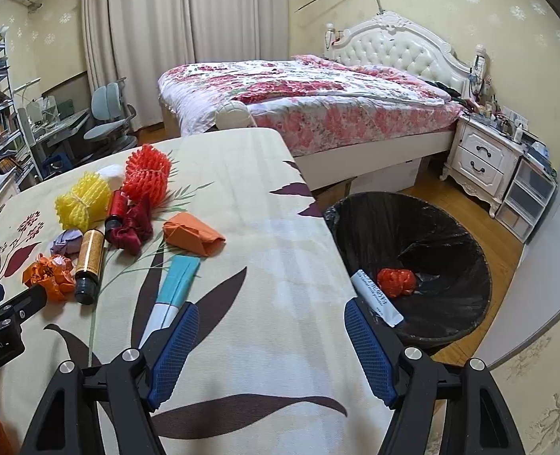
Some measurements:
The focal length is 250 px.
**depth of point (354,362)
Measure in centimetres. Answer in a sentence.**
Seen from the camera, point (354,362) lies at a depth of 13.5 cm.

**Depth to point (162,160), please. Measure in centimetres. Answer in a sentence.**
The distance from the camera to point (162,160) is 23.2 cm.

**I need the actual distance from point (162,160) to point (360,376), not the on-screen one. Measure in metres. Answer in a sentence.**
In the real scene, point (162,160) and point (360,376) are separated by 0.263 m, point to point.

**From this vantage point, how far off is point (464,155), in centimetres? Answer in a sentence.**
The distance between the lens and point (464,155) is 132.8 cm.

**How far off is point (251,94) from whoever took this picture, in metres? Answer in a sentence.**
Point (251,94) lies at roughly 0.661 m from the camera.

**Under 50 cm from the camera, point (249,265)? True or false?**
True

